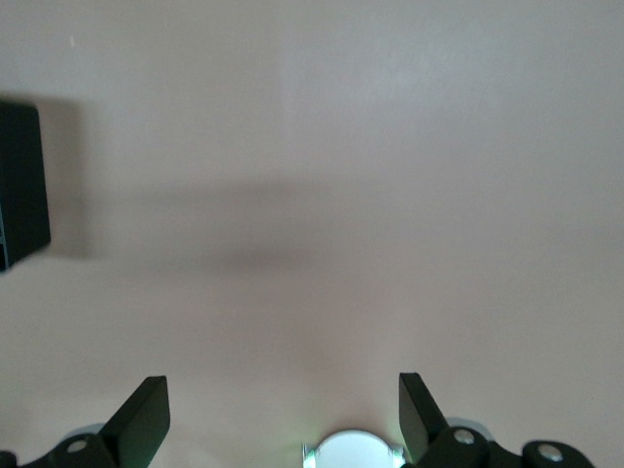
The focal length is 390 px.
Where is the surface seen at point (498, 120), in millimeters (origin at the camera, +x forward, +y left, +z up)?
(553, -264, 161)

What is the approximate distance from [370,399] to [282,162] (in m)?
0.442

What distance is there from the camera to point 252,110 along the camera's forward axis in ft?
1.867

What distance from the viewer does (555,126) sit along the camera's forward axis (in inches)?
21.67

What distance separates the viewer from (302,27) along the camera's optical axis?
53.5cm

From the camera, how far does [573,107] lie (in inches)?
21.35

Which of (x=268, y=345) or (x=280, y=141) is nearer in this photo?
(x=280, y=141)

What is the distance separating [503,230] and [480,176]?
93 millimetres

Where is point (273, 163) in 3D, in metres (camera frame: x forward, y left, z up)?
(0.589, 0.058, 0.105)

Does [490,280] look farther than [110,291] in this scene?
No

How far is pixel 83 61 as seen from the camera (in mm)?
562

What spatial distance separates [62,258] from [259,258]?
337mm

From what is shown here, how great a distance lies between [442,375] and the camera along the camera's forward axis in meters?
0.671

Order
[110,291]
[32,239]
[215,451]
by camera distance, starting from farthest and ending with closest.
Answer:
1. [215,451]
2. [110,291]
3. [32,239]

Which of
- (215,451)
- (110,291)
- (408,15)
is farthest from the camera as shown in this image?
(215,451)

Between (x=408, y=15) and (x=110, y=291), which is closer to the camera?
(x=408, y=15)

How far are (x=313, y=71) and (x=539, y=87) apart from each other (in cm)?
31.2

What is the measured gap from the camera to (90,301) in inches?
26.46

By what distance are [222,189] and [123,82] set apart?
0.209 meters

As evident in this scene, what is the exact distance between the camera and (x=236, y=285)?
64.7 cm

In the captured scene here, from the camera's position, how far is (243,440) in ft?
2.421

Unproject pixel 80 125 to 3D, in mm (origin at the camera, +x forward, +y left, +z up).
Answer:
(588, 350, 165)

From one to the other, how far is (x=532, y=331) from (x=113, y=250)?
27.64 inches
